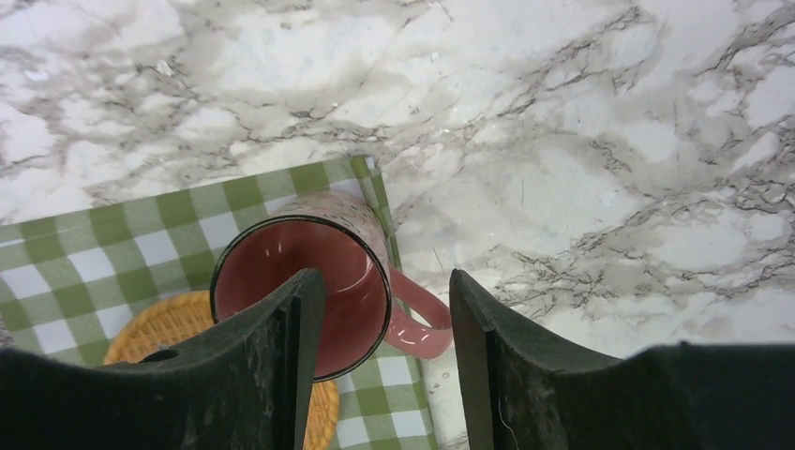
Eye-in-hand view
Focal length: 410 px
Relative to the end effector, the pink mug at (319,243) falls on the left.
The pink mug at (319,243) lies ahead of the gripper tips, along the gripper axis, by 9.7 centimetres.
